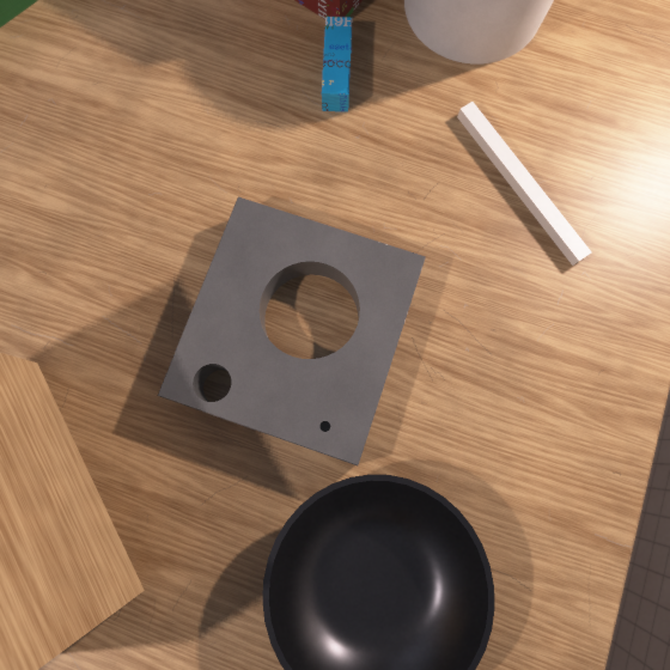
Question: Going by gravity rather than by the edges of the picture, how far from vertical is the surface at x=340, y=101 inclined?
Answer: 0°

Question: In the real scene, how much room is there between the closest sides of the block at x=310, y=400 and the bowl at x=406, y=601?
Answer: 0.007m

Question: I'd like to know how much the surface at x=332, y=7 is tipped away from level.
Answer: 90°

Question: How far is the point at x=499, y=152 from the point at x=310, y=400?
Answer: 0.183m

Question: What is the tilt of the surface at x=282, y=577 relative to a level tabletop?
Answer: 56°

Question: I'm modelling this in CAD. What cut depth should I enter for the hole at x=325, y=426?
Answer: 0.008m

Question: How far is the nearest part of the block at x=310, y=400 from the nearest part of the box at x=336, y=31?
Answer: 0.078m

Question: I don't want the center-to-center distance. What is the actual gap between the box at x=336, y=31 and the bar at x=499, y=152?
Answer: 0.067m

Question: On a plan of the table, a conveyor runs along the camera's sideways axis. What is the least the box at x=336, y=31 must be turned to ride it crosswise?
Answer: 3°

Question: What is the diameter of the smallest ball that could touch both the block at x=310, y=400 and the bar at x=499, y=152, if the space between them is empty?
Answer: 0.075m

